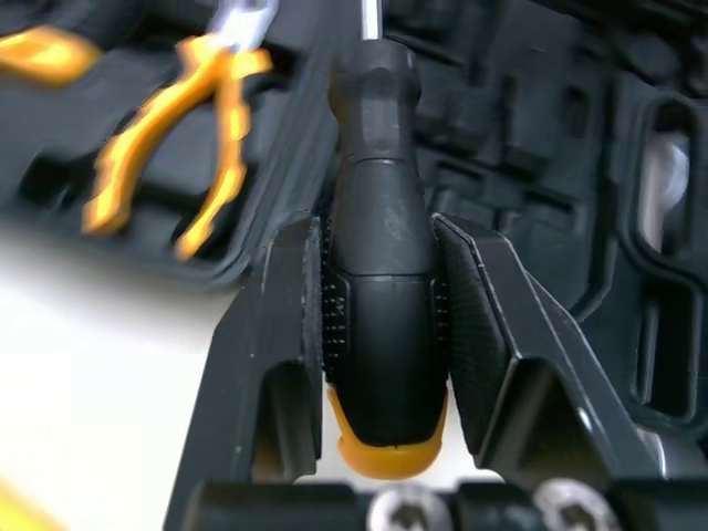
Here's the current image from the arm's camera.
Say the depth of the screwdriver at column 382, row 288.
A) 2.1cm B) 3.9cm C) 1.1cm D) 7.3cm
D)
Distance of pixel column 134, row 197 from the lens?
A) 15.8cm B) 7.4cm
A)
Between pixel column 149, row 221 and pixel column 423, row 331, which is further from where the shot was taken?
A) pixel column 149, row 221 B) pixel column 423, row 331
A)
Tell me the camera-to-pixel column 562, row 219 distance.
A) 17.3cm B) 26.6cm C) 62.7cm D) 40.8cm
A)
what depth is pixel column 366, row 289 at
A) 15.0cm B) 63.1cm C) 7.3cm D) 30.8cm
C)
